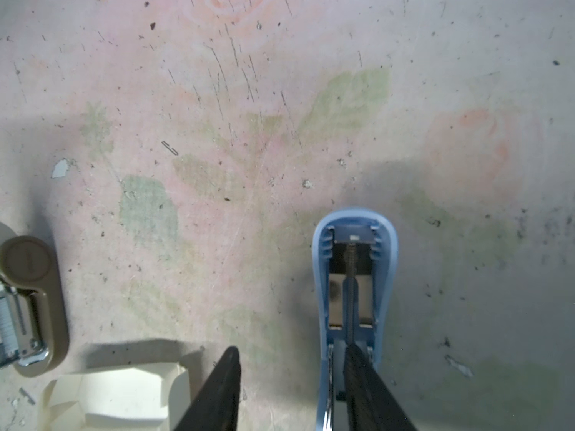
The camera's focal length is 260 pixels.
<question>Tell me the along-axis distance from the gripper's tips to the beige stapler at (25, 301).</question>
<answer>In the pointing direction, the distance still to close between the jaws and the beige stapler at (25, 301) is 0.038 m.</answer>
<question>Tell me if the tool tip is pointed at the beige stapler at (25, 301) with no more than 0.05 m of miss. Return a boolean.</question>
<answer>false</answer>
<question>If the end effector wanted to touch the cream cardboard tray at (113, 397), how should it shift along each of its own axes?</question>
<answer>The fingertips will meet the cream cardboard tray at (113, 397) after a gripper-frame move of 0.088 m left, 0.051 m down and 0.017 m forward.</answer>
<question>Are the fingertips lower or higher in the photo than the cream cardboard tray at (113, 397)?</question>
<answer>In the photo, the fingertips appear higher than the cream cardboard tray at (113, 397).</answer>
